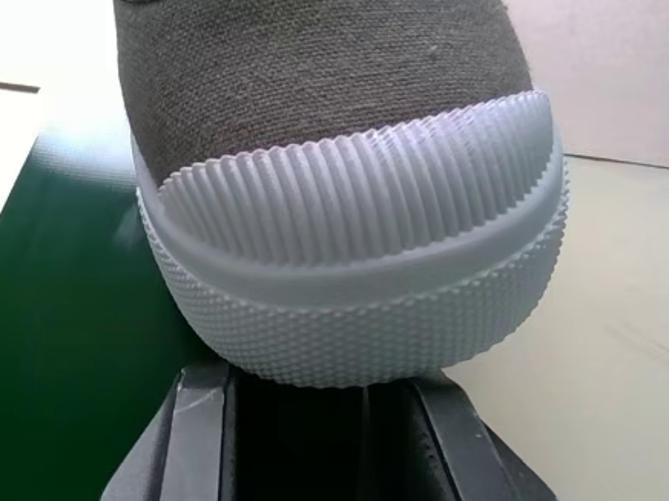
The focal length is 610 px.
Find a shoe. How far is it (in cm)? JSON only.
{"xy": [350, 157], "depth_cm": 6.2}
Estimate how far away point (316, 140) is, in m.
0.064
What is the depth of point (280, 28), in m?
0.069
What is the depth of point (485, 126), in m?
0.065
